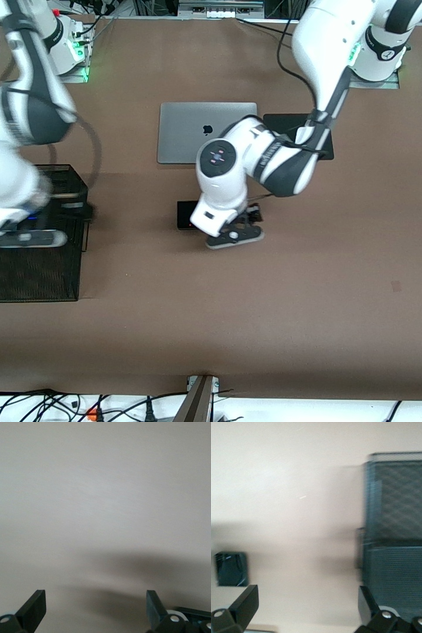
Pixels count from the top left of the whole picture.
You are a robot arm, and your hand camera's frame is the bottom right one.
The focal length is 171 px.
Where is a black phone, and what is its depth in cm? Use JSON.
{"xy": [231, 568], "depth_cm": 39.4}
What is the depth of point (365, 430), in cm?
33.6
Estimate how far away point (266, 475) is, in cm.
36.7
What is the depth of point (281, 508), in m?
0.375
